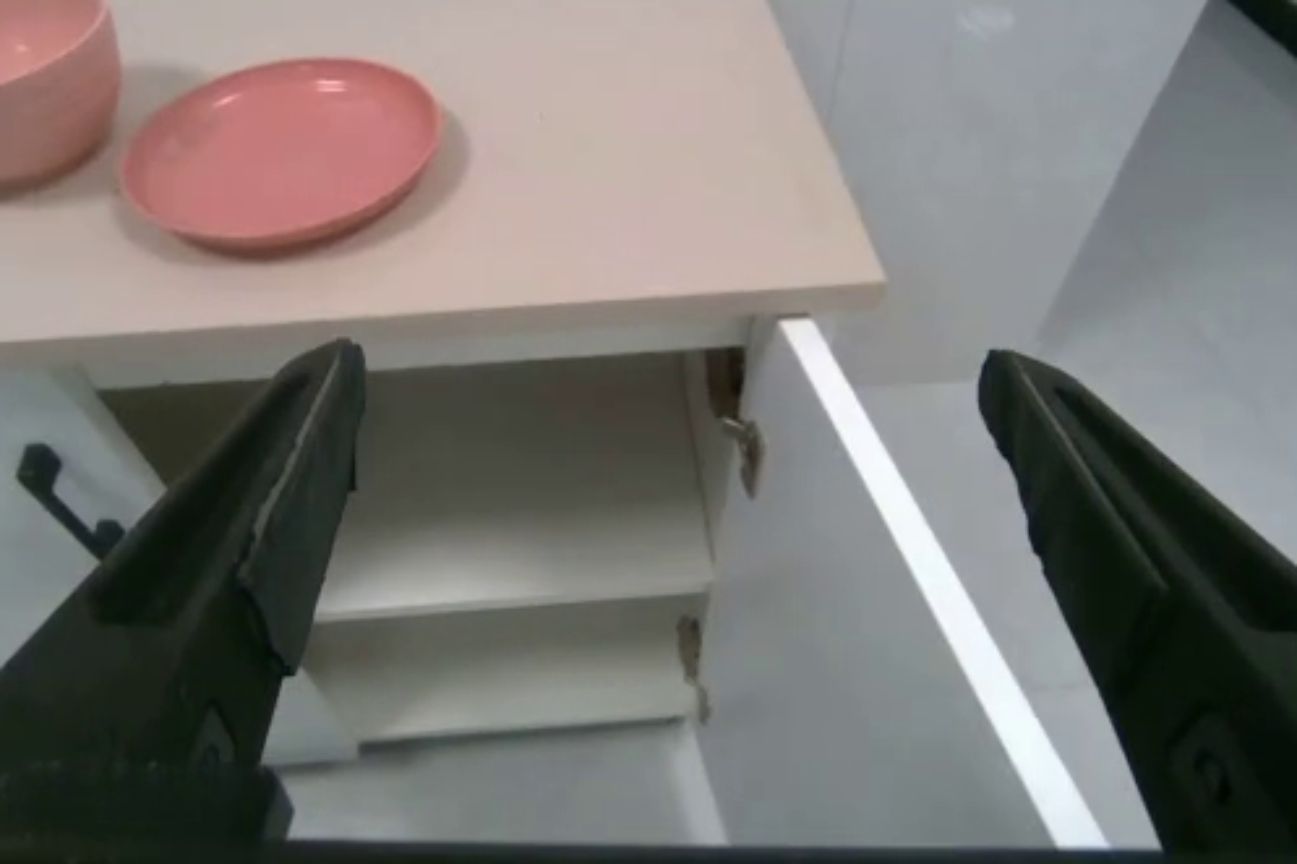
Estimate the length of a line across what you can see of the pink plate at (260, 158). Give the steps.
True size ~ 17.1 cm
Edge pixels: (125, 189), (438, 119)
Size in pixels = sqrt((438 - 125)**2 + (189 - 119)**2) = 321 px
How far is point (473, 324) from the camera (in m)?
0.424
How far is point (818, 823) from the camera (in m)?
0.561
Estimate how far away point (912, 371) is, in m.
1.446
